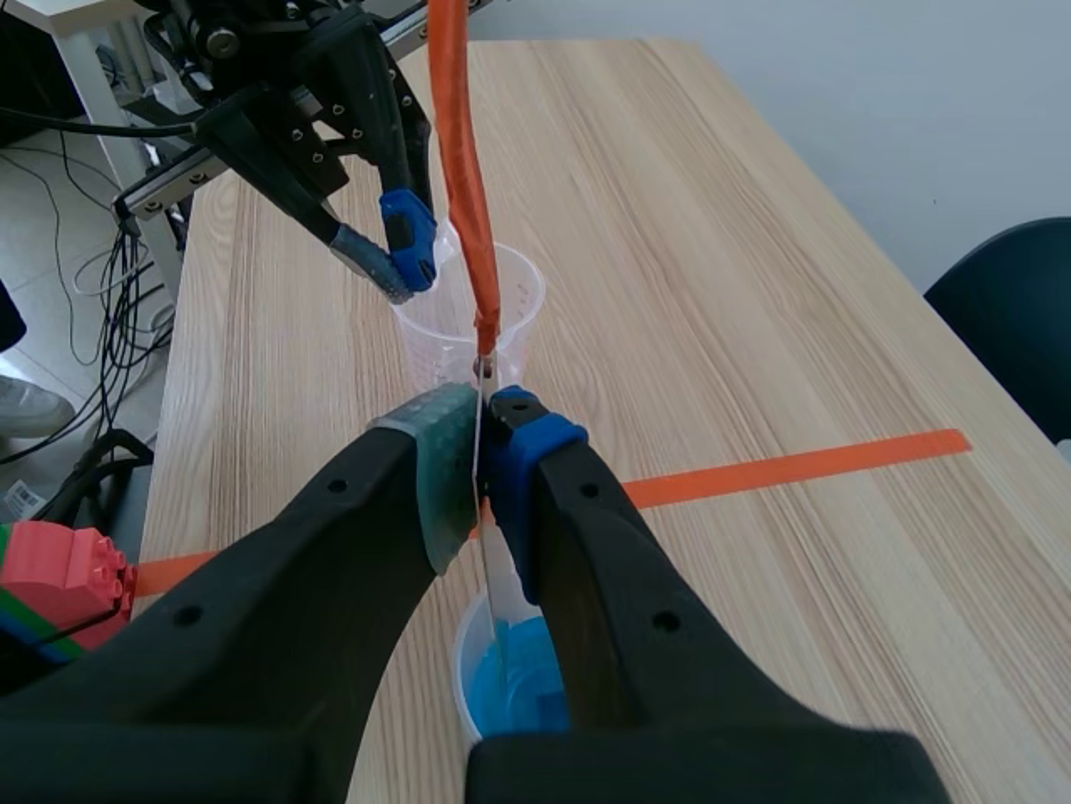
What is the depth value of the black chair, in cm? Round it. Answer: 55 cm
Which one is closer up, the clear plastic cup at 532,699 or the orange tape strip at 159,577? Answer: the clear plastic cup
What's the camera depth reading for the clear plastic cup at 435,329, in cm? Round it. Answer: 45 cm
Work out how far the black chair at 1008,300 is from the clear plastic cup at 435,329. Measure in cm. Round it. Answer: 48 cm
